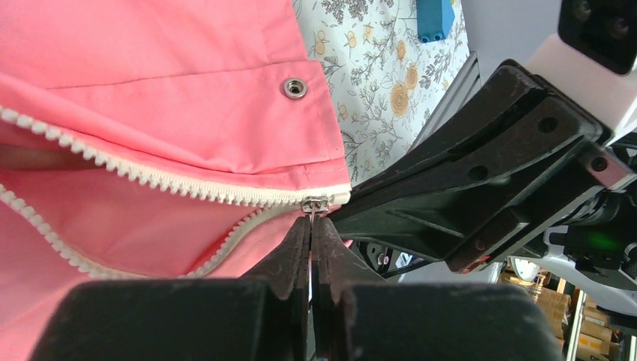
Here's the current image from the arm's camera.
Distance of the spot at (486, 96) relative to the blue block at (436, 18) (centimetres)? No need to be exact. -> 27 cm.
Please tell me whether the spot at (98, 23) or the blue block at (436, 18) is farther from the camera. -> The blue block at (436, 18).
How far does the camera sit from the spot at (486, 96) (centimetres)? No need to be exact. -> 16 cm.
Now determine: the spot at (74, 124) or the spot at (251, 236), which is farther from the camera? -> The spot at (251, 236).
Need depth of the spot at (28, 236) from the camera. Report lengths in centimetres. No need to be exact. -> 13 cm.
Need depth of the spot at (566, 147) from the camera. Report lengths in centimetres. No need to be exact. -> 14 cm.
So how far is the spot at (251, 236) from the spot at (28, 236) (centimetres)? No need to be exact. -> 9 cm.
